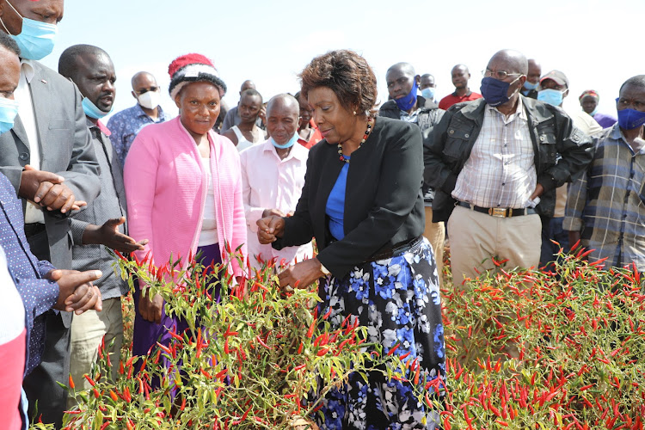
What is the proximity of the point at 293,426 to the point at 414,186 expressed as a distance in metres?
1.27

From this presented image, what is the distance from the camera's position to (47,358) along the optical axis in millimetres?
2311

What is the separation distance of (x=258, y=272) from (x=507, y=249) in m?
2.56

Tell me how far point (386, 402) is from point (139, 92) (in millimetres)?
5465

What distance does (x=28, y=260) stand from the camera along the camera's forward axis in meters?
1.82

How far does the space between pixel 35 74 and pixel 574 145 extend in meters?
3.85

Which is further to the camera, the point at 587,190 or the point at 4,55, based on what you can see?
the point at 587,190

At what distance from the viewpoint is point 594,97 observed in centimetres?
877

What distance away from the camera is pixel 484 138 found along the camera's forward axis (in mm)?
4180

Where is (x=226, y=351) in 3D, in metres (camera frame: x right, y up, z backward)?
(-0.34, -0.48, -1.80)

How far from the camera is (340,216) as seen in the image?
2.74 metres

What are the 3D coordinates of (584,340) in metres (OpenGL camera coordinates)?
(1.41, -0.68, -2.77)

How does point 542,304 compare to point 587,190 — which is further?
point 587,190

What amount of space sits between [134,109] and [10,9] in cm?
389

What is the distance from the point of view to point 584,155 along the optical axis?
424 centimetres

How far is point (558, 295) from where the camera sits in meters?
3.01

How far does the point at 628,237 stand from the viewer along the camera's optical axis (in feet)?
13.6

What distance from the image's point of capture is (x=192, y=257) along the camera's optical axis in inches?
96.3

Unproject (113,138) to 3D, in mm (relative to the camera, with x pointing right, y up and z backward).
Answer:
(-2371, 865, -5844)

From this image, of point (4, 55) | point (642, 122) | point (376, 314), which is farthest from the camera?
point (642, 122)

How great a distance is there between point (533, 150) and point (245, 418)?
10.6 ft

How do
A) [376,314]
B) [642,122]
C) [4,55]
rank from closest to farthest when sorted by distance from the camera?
[4,55] < [376,314] < [642,122]

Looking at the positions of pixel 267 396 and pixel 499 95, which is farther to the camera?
pixel 499 95
